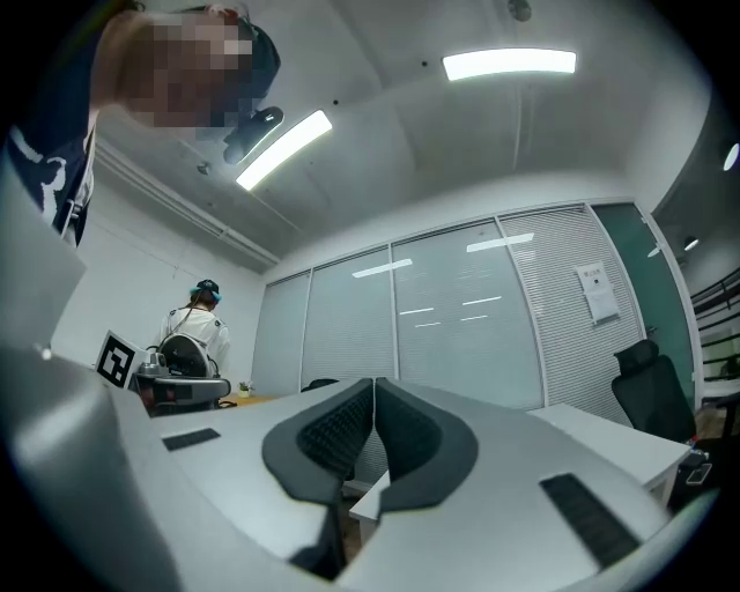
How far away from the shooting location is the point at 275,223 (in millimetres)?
2848

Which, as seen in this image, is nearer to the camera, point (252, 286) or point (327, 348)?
point (327, 348)

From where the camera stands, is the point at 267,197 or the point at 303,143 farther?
the point at 267,197

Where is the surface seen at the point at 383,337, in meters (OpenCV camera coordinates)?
(0.102, 0.389, 1.533)

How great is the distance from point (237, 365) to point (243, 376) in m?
0.173

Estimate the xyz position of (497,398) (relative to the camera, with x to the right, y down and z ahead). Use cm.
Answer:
(89.9, 74.9, 98.1)

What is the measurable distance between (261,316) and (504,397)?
307.0 cm

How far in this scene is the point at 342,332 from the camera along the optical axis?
172.7 centimetres

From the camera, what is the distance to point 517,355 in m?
1.021

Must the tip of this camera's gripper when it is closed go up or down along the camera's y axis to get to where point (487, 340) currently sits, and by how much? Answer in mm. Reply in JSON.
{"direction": "down", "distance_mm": 302}

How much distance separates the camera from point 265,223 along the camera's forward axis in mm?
2818

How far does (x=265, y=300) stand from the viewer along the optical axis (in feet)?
8.368

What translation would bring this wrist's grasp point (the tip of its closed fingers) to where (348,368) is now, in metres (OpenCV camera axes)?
(-0.211, 0.650, 1.457)

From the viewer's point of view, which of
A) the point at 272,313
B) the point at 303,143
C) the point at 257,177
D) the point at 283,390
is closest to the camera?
the point at 303,143

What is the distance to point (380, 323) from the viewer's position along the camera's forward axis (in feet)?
5.211

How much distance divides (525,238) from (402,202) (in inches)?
55.49

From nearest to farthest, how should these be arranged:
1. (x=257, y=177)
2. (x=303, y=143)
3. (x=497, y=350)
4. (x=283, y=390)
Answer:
(x=497, y=350) → (x=303, y=143) → (x=257, y=177) → (x=283, y=390)

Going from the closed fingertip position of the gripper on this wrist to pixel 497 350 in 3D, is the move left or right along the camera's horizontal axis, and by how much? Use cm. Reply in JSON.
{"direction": "right", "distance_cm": 93.9}

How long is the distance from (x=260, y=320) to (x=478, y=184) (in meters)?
3.485

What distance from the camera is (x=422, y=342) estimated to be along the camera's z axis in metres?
1.372

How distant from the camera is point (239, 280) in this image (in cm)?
242.6

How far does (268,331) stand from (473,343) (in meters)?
2.483

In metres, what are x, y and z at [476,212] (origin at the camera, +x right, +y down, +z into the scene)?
(1.079, -0.837, 1.547)

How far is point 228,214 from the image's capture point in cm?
249.7

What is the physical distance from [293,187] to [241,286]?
1.784 meters

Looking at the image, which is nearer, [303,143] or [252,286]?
[303,143]

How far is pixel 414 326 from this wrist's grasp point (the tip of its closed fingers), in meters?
1.413
